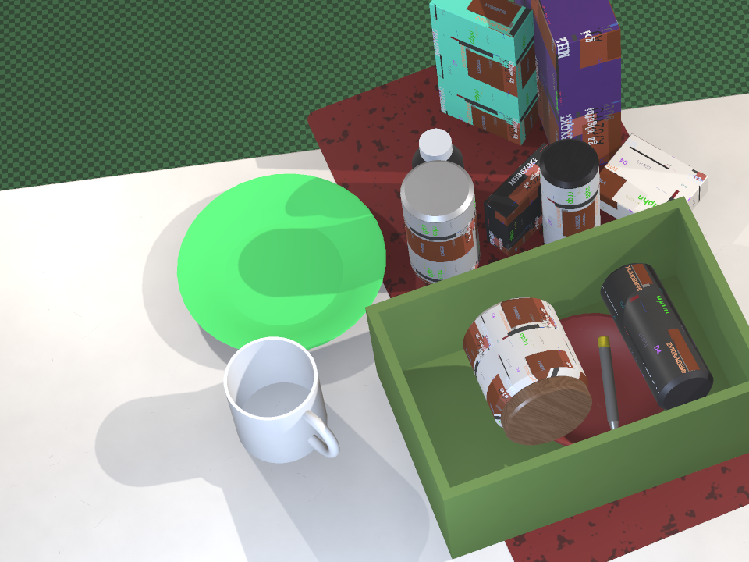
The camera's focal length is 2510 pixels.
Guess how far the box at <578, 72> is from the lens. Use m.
2.25
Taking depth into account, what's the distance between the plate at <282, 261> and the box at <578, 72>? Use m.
0.34
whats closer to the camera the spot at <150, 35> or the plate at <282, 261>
plate at <282, 261>
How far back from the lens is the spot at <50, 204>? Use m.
2.42
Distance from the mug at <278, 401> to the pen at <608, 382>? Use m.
0.30
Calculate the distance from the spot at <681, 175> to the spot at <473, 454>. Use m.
0.34
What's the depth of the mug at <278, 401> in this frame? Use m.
2.29
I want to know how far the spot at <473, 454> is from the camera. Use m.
2.24
